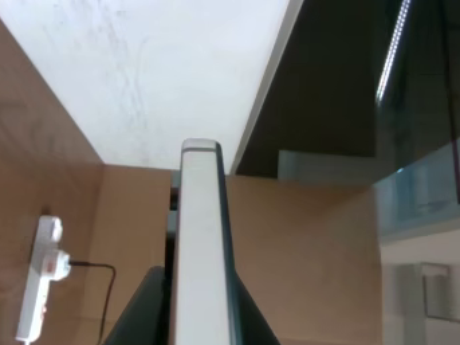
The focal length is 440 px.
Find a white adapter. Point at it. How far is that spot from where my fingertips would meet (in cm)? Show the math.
Where the fingertips would meet: at (190, 289), depth: about 9.5 cm
White adapter: at (50, 259), depth: about 72.6 cm
Forward = object depth - fingertip depth = 72.6 - 9.5 = 63.1 cm
Right of the fingertips: about -24.0 cm
Down from the fingertips: about 17.5 cm
Distance = sqrt(forward^2 + right^2 + down^2) = sqrt(63.1^2 + (-24.0)^2 + 17.5^2) = 69.7 cm
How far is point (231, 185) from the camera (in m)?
1.22
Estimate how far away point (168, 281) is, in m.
0.09
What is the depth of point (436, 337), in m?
2.90
